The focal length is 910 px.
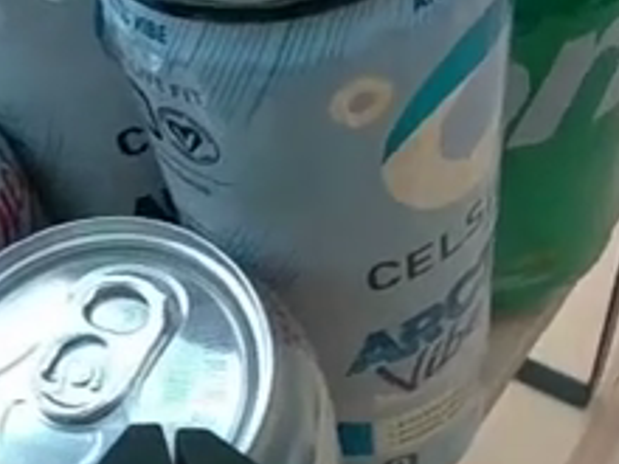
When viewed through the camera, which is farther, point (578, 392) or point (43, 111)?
point (578, 392)

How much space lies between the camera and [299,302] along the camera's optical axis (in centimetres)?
15.4

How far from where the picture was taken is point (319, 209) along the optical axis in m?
0.135

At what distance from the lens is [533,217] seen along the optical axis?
0.723 feet

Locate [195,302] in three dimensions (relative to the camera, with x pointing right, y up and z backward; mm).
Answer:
(-16, -10, -128)

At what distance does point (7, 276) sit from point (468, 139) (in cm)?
7.0

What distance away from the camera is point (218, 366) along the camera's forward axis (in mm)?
121

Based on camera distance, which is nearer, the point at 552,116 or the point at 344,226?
the point at 344,226

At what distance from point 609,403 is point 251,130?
1.040ft

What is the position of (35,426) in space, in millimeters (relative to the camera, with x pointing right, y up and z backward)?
(-37, -26, -117)

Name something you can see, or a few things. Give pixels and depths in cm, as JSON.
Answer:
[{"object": "silver can", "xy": [94, 378], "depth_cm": 12.1}]

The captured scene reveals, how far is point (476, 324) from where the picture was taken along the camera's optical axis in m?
0.187

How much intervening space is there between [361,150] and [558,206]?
0.346ft

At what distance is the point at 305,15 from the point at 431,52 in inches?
0.69

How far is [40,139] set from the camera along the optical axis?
16.6cm

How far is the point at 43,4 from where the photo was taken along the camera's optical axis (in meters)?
0.142

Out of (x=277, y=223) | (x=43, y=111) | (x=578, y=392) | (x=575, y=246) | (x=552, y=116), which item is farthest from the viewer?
(x=578, y=392)

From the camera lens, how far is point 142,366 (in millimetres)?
122
